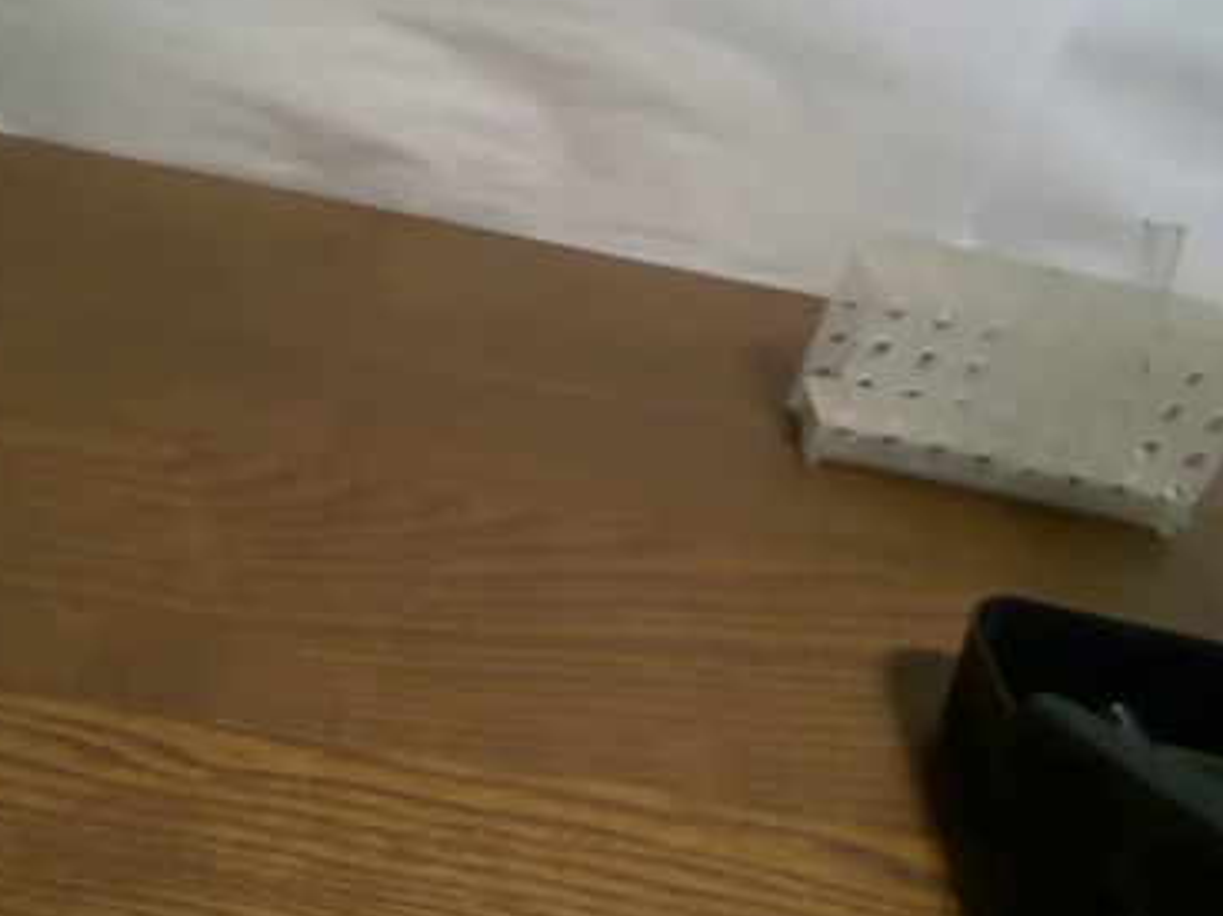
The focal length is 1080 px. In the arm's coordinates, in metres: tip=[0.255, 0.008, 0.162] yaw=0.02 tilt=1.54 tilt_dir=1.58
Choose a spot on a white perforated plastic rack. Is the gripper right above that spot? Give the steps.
White perforated plastic rack: pixel (1021, 378)
Going straight down, the gripper lands: below the image
Gap right in the image ~ 0.243 m
Gap up in the image ~ 0.347 m
Image right, in the arm's axes = (cos(yaw), sin(yaw)) = (cos(0.02), sin(0.02)) = (1.000, 0.020)
Image up, in the arm's axes = (-sin(yaw), cos(yaw)) = (-0.020, 1.000)
Move = gap right * image right + gap up * image up = 0.243 * (1.000, 0.020) + 0.347 * (-0.020, 1.000) = (0.236, 0.352) m
New position = tip + move = (0.255, 0.008) + (0.236, 0.352) = (0.491, 0.360) m
Length of the move = sqrt(0.236**2 + 0.352**2) = 0.424 m
Lined up (within 0.02 m)? 0.424 >= 0.02, so no
